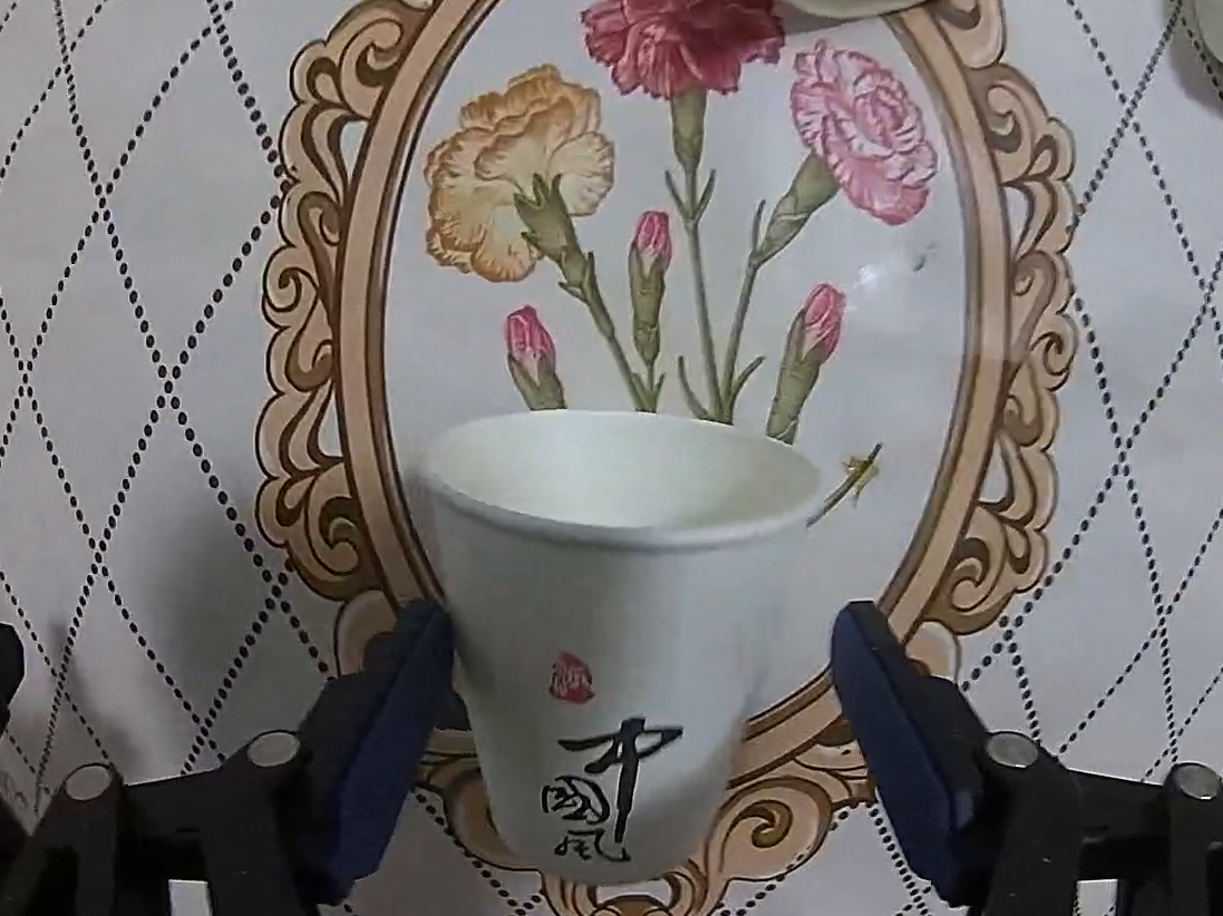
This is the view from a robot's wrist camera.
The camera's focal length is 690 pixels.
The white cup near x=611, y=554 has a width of 5.6 cm.
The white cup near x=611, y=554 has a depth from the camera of 9.1 cm.
